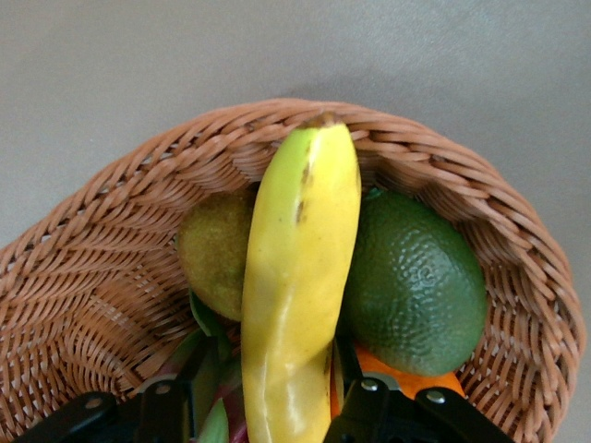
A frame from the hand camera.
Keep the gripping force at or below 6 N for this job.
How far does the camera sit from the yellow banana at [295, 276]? Roughly 12.3 cm.
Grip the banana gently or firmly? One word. Gently
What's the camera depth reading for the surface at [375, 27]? Roughly 17.9 cm.
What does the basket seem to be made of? It seems to be made of woven wicker.
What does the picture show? A yellow banana lies in front of a dark green avocado and a brownish fruit in a wicker basket, with black gripper fingers at the bottom.
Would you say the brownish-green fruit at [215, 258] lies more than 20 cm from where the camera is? No.
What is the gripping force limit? The gripping force limit is 6 N.
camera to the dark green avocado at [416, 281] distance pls Roughly 13.8 cm.
